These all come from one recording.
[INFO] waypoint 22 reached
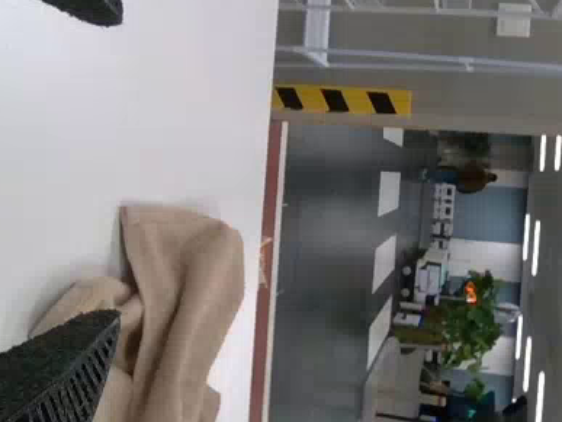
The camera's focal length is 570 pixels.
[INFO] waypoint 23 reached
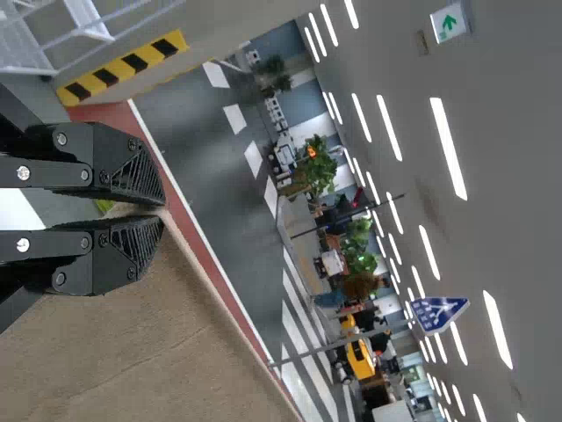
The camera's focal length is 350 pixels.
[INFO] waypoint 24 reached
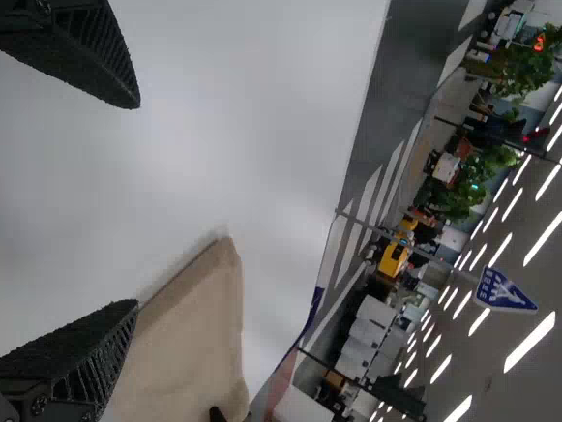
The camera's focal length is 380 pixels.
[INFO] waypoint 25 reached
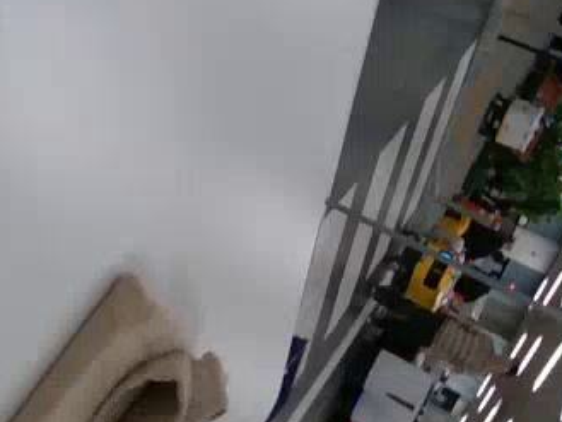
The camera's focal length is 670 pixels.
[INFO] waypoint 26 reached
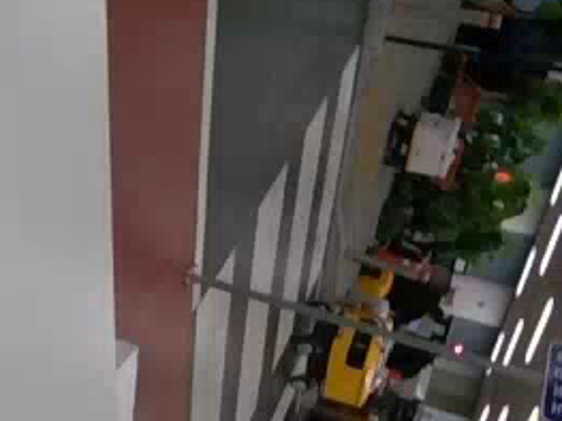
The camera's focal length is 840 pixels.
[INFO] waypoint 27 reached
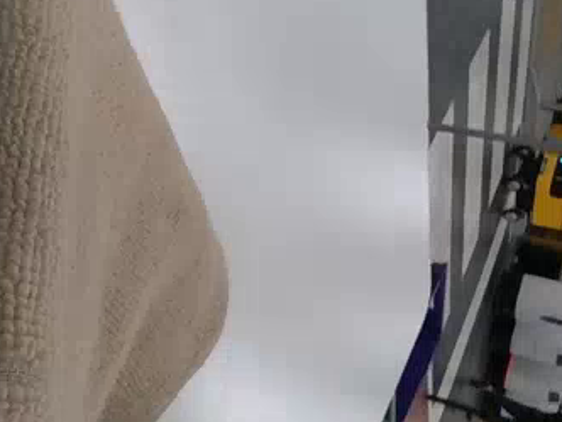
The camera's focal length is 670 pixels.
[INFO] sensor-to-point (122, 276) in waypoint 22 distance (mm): 430
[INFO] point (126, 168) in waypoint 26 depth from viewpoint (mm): 2937
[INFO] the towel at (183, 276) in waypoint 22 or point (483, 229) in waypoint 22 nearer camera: towel at (183, 276) in waypoint 22
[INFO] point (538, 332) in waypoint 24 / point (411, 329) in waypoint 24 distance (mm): 5183
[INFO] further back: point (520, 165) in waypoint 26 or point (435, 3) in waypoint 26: point (520, 165) in waypoint 26
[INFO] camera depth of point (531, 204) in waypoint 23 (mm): 2813
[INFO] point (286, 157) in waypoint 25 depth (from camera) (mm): 603
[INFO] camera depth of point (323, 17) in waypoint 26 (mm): 5183
